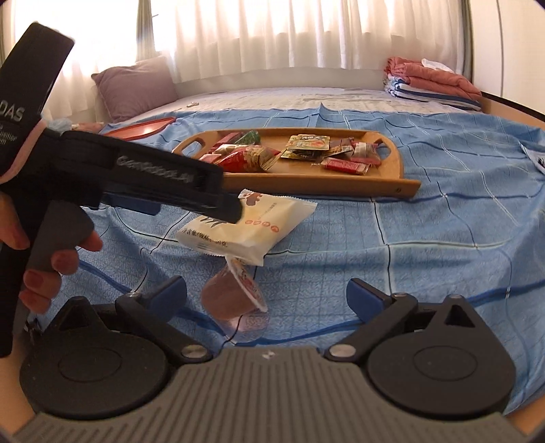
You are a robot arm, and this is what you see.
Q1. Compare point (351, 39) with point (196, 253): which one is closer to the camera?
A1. point (196, 253)

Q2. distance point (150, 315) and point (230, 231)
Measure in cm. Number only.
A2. 13.9

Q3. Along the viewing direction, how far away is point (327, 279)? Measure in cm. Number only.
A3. 18.7

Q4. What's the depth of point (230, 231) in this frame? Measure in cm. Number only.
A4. 20.8

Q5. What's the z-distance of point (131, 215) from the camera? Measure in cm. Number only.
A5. 29.3

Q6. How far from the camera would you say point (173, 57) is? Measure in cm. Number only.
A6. 154.4

